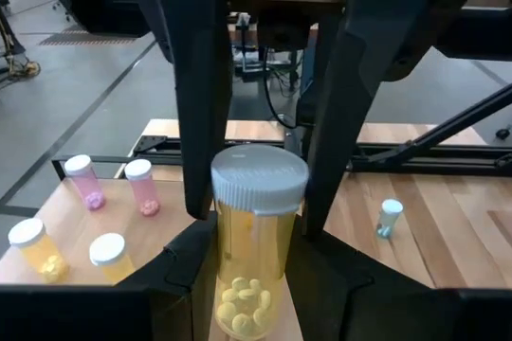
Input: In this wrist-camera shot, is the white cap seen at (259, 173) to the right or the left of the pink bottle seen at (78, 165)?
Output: Right
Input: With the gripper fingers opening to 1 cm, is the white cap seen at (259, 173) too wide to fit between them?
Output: Yes
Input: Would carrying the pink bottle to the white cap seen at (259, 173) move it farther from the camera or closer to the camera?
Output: Closer
